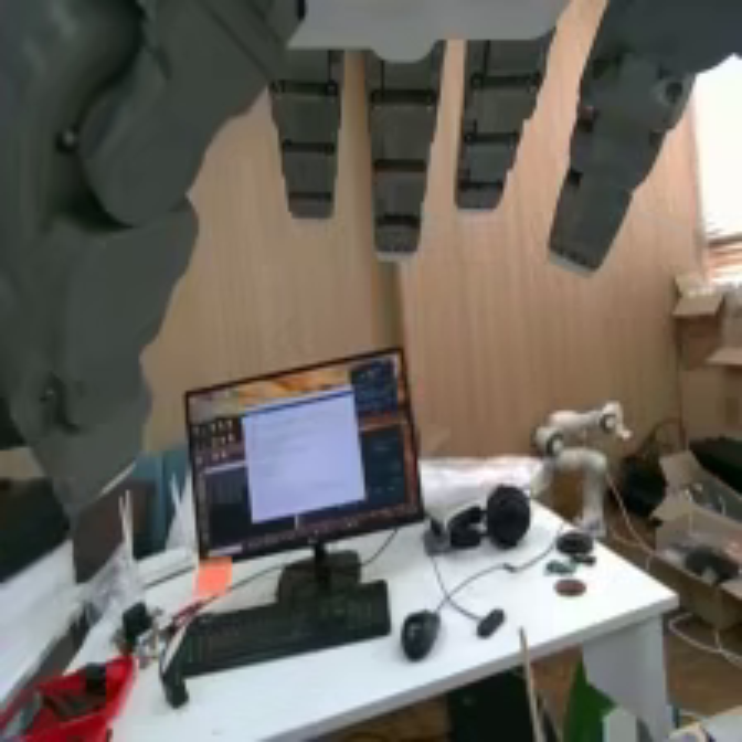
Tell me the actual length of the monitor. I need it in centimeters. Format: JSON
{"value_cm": 52.2}
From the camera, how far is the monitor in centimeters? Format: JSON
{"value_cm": 106.3}
